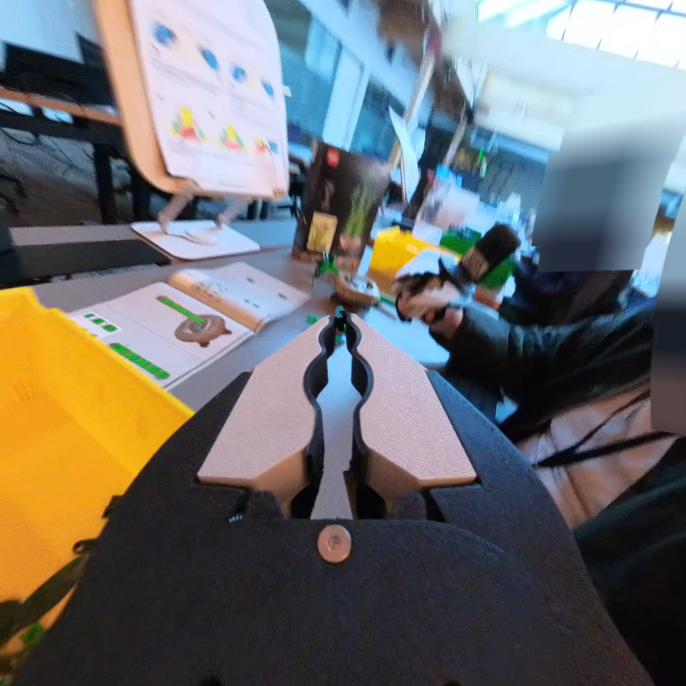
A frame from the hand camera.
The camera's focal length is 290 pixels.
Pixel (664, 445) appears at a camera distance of 1.0 ft.
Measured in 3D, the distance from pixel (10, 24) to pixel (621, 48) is 24.4 ft.
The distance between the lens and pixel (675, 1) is 12.6 ft.
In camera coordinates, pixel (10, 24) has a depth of 8.8 ft.
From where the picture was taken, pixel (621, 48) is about 13.8 ft away.
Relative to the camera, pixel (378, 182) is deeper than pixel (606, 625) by 2.2 ft.
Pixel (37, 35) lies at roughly 9.3 ft from the camera.
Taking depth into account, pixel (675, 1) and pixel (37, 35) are 25.2 ft apart.
